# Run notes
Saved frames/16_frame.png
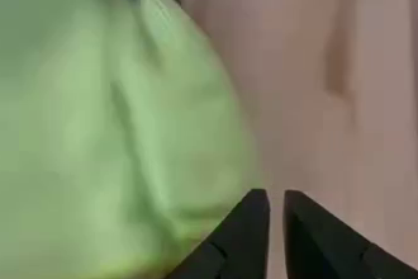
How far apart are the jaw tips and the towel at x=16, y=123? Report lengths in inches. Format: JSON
{"answer_in": 4.1}
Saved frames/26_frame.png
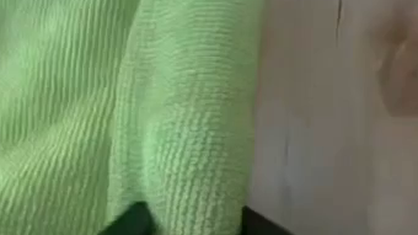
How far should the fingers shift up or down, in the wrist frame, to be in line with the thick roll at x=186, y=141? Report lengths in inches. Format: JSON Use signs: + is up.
{"up_in": 1.0}
